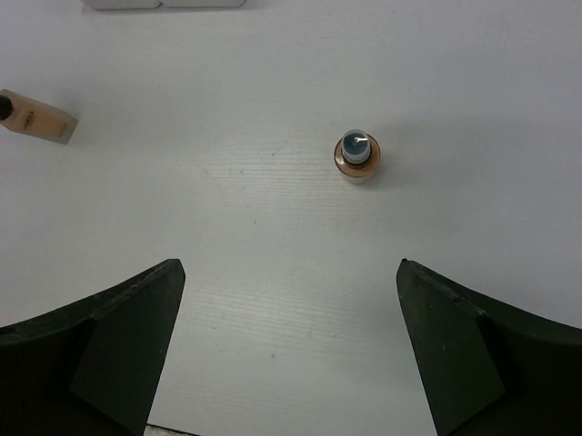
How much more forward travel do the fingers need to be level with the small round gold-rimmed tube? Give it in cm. 10.9
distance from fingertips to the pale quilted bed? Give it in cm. no pale quilted bed in view
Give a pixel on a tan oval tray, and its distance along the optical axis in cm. not visible
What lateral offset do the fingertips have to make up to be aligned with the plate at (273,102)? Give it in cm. not in frame
